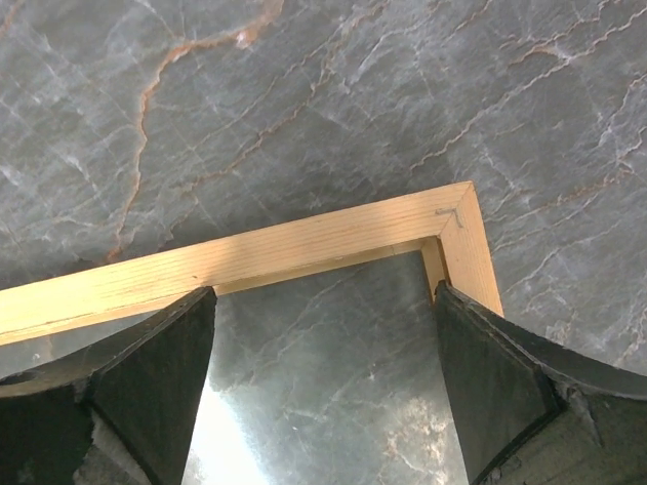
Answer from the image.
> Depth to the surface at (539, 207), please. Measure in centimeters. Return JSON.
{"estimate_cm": 16.2}
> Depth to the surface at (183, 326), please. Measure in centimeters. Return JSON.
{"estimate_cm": 11.4}
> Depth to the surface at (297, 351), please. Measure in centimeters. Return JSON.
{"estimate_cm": 16.7}
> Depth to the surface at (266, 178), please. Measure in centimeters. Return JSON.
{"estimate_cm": 16.7}
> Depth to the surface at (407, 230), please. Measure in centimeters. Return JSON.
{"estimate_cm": 14.8}
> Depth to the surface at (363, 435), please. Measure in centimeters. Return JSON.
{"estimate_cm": 16.7}
